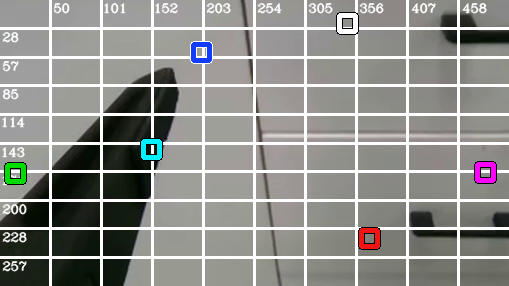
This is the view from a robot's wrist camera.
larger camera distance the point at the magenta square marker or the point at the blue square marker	The point at the magenta square marker.
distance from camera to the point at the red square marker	47.5cm.
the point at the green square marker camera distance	43.9cm.
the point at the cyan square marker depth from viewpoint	11.4cm.
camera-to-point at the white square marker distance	30.4cm.
